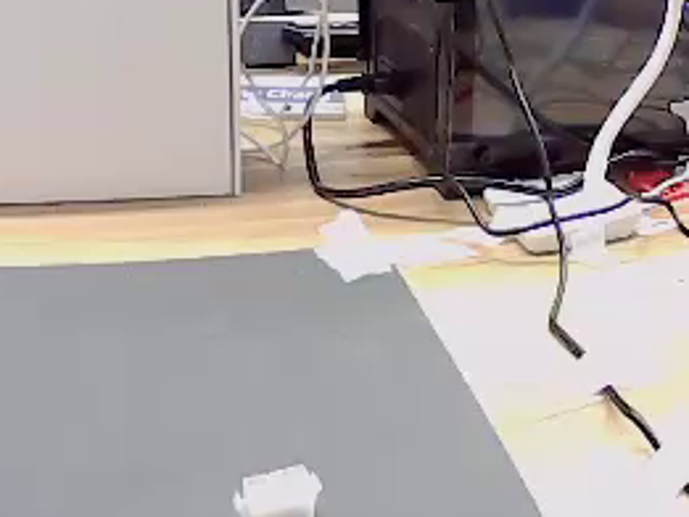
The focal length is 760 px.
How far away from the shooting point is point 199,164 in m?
0.517

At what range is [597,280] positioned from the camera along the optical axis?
422 millimetres

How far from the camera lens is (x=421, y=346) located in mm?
366

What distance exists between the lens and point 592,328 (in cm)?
37.4

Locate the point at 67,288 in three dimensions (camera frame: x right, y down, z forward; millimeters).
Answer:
(-154, 20, 402)

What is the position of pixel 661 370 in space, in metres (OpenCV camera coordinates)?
(0.170, 0.066, 0.332)

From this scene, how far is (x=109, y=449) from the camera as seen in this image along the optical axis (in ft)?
0.938

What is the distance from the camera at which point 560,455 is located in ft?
0.940

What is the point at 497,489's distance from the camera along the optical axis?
271mm

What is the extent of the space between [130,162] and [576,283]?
1.029 ft

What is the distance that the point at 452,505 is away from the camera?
0.868 ft

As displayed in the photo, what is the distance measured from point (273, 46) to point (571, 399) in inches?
26.81

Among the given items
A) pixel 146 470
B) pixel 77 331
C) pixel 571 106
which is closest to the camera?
pixel 146 470

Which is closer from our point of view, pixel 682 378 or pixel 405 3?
pixel 682 378

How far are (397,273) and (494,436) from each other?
15.5 centimetres

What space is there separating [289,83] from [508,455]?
579 mm

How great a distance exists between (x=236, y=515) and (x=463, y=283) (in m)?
0.211

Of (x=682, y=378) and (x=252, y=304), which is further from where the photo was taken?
(x=252, y=304)

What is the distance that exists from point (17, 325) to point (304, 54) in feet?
2.009

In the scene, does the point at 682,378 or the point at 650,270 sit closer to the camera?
the point at 682,378

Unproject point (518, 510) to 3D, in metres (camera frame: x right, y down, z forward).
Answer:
(0.074, 0.102, 0.258)

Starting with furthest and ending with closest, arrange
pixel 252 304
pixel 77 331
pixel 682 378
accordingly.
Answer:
1. pixel 252 304
2. pixel 77 331
3. pixel 682 378

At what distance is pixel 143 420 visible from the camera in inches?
12.03
